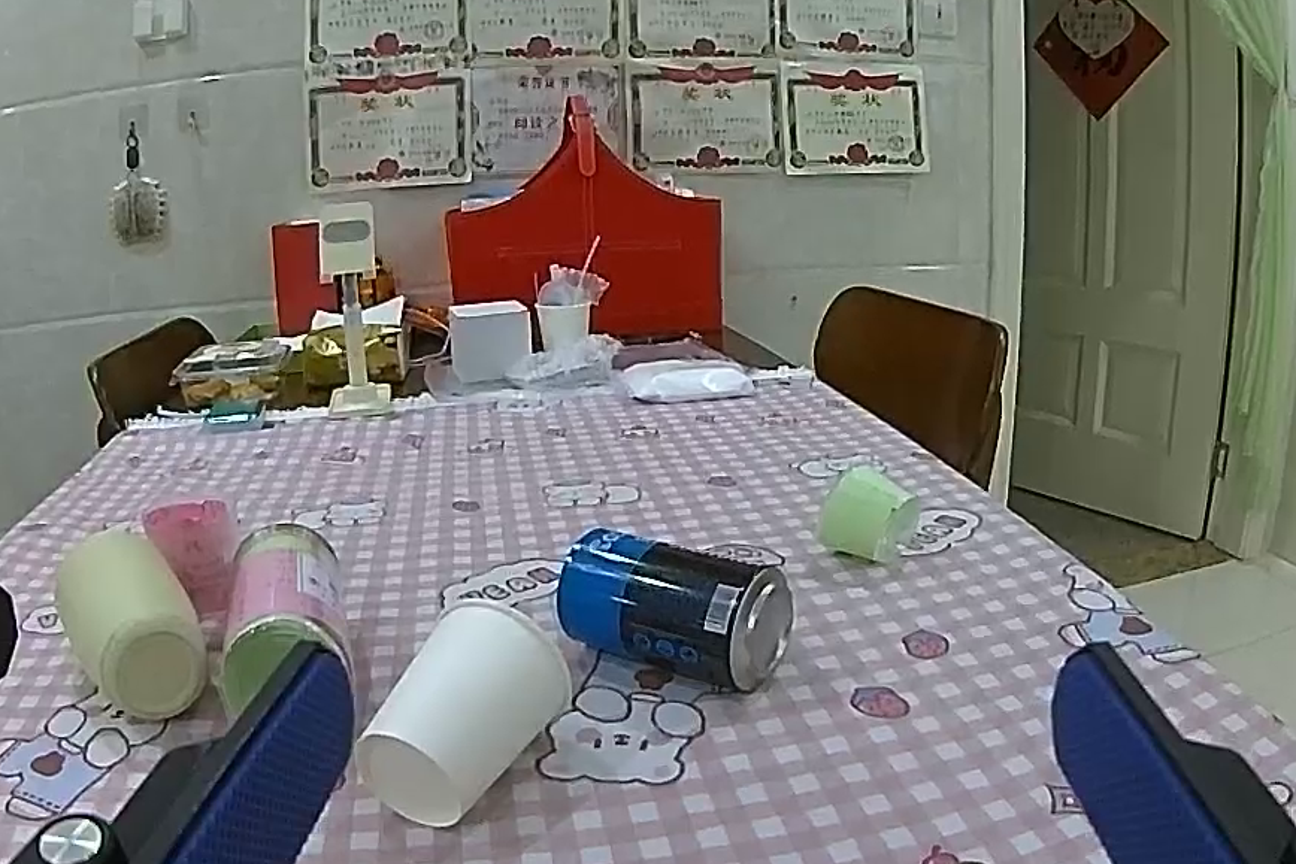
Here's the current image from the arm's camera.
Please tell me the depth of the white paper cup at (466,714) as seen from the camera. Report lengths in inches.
Approximately 13.9 in
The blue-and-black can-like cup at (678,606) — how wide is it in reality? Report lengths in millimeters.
Approximately 63 mm
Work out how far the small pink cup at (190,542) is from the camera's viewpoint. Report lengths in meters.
Approximately 0.497 m
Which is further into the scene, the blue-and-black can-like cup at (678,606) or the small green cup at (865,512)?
The small green cup
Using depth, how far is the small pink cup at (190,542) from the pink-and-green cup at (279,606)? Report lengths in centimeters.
Approximately 14.6 cm
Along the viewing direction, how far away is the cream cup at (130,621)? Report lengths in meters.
Approximately 0.381 m
